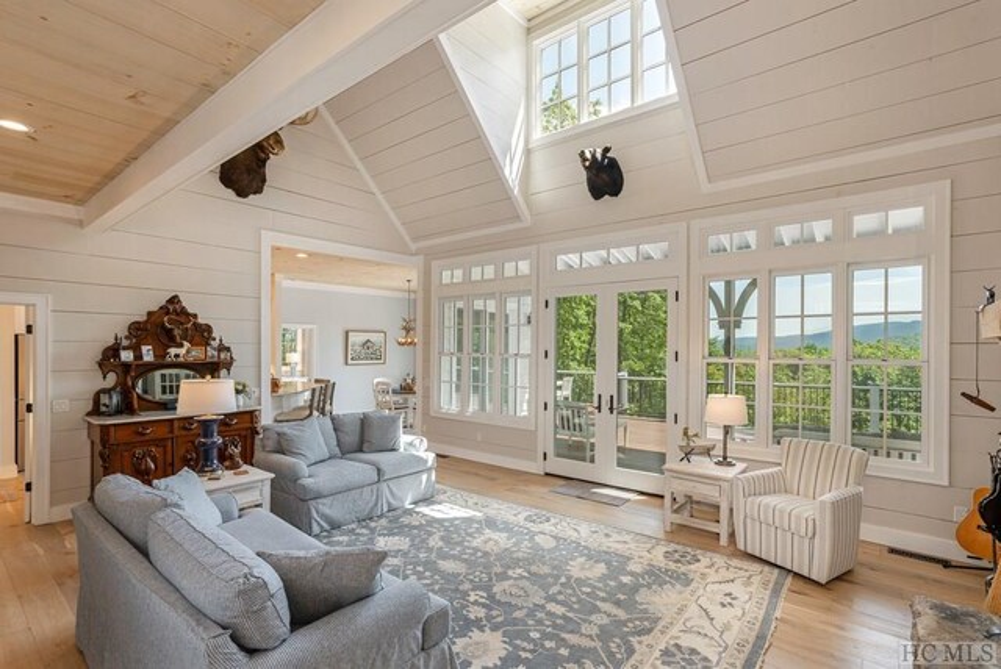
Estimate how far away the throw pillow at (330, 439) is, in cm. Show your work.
Edge pixels: (323, 415), (334, 457)
Actual span: about 40.7 cm
Span in pixels = sqrt((334 - 323)^2 + (457 - 415)^2) = 43 px
Focal length: about 510 px
Distance from the camera = focal length * actual span / span in pixels = 510 * 40.7 / 43 = 482.7 cm
